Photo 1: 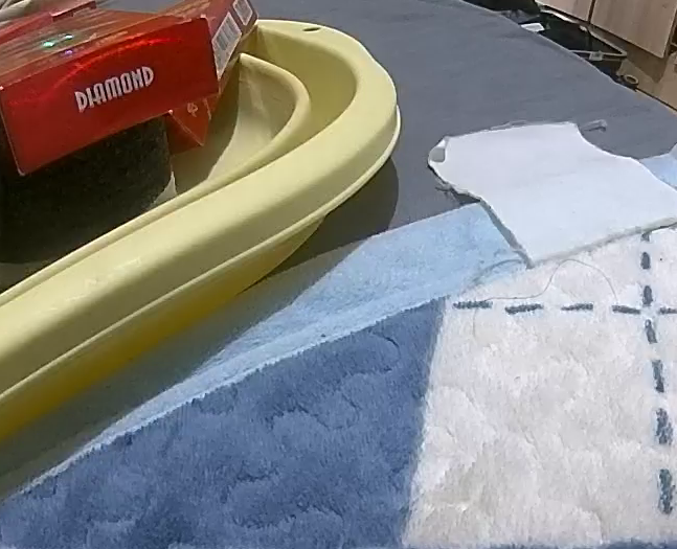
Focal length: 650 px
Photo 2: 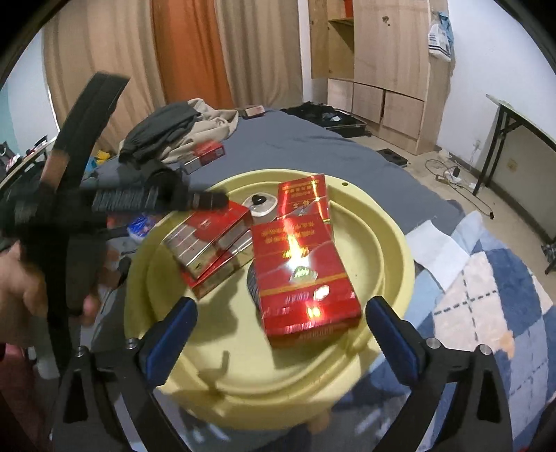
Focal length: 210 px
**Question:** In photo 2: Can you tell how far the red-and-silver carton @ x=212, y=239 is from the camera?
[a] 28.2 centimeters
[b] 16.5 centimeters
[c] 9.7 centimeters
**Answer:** [b] 16.5 centimeters

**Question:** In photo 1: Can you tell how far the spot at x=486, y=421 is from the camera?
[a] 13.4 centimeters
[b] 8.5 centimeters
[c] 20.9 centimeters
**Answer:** [a] 13.4 centimeters

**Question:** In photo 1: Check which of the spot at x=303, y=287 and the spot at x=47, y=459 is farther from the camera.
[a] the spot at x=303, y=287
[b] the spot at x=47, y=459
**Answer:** [a] the spot at x=303, y=287

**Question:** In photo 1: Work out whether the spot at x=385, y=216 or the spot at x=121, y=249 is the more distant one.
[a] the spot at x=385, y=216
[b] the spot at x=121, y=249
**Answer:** [a] the spot at x=385, y=216

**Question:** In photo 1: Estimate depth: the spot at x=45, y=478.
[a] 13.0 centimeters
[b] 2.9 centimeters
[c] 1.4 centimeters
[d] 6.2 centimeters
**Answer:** [a] 13.0 centimeters

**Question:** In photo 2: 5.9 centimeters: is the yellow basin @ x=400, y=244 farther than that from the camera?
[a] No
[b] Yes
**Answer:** [b] Yes

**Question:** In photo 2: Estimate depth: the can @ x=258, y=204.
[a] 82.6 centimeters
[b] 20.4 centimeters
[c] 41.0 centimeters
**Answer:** [b] 20.4 centimeters

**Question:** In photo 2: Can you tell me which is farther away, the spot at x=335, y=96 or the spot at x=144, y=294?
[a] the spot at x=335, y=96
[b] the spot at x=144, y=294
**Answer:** [a] the spot at x=335, y=96

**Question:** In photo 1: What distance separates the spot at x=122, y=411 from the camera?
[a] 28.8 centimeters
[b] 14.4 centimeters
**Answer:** [b] 14.4 centimeters

